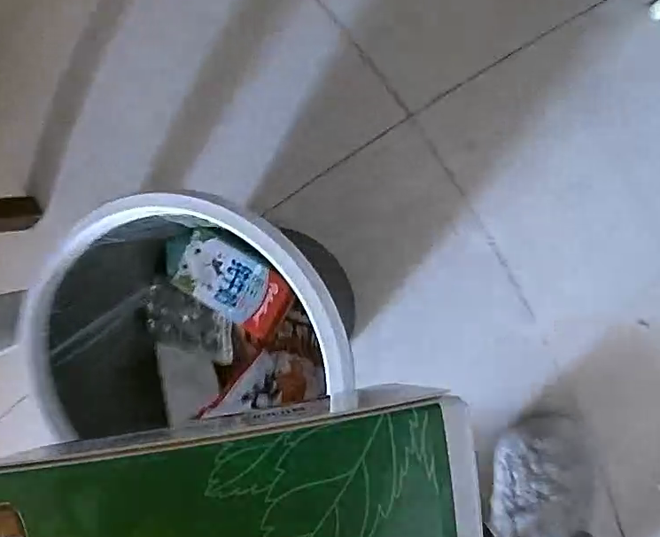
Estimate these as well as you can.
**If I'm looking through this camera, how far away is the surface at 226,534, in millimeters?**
~75 mm

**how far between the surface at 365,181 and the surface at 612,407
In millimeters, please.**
~349 mm

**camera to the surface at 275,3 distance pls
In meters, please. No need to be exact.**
~0.54 m

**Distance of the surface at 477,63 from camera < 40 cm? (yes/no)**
no

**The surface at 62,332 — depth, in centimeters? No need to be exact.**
~38 cm

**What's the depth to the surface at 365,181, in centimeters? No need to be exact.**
~55 cm

